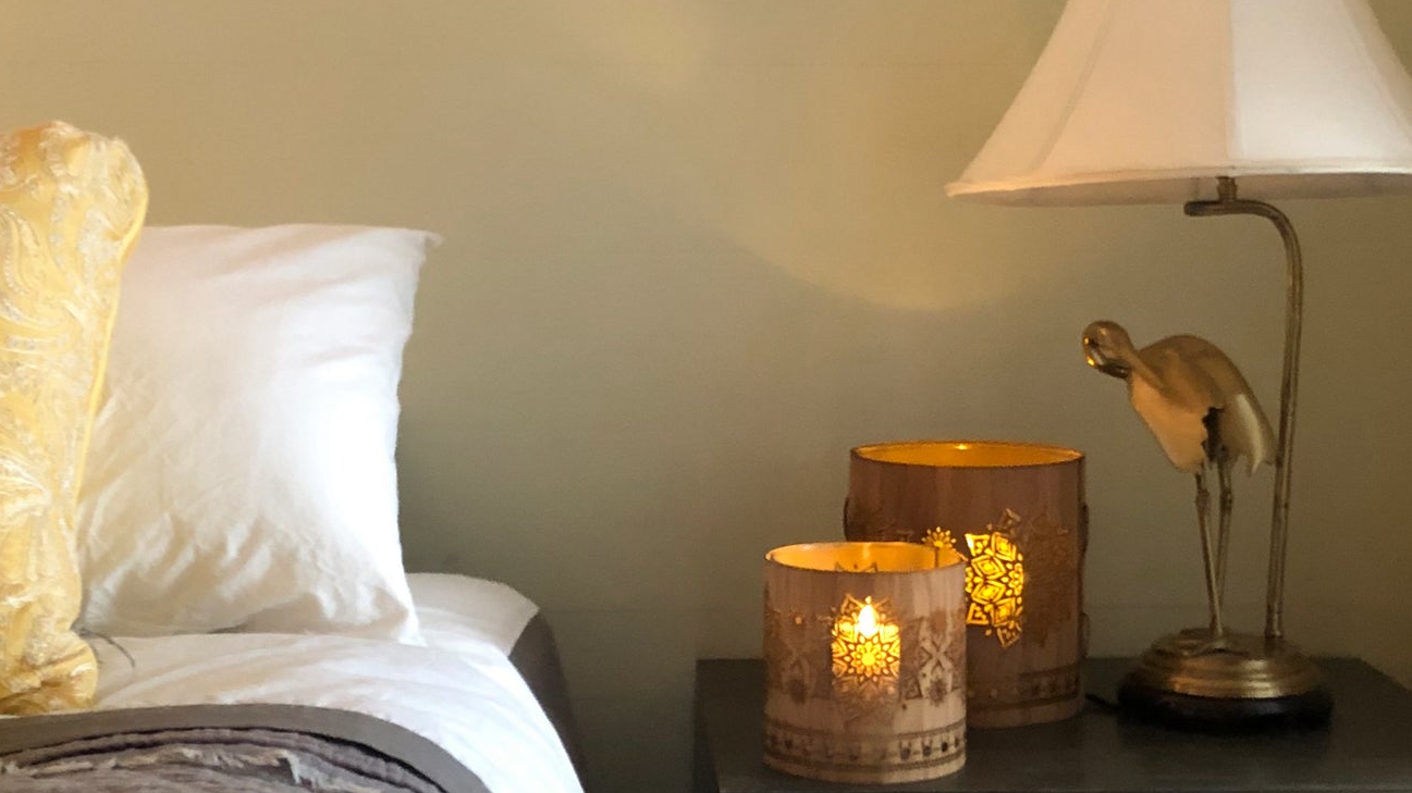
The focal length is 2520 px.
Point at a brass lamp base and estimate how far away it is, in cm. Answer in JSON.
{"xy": [1225, 683], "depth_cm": 205.9}
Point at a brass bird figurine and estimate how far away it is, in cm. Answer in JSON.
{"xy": [1192, 425], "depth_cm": 205.5}
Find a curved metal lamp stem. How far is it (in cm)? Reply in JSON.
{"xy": [1287, 383], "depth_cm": 209.5}
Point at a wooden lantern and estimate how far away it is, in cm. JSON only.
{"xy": [998, 554], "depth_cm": 206.8}
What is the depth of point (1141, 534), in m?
2.370
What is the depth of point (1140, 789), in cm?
192.3
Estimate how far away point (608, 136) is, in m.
2.342
